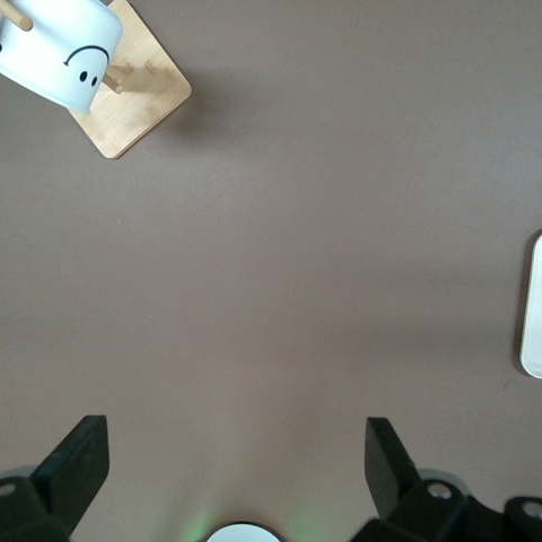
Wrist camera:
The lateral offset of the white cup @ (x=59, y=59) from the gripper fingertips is sixteen centimetres left.
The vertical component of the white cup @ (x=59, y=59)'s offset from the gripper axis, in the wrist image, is twenty-two centimetres up.
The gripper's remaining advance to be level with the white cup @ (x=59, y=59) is twenty-one centimetres.
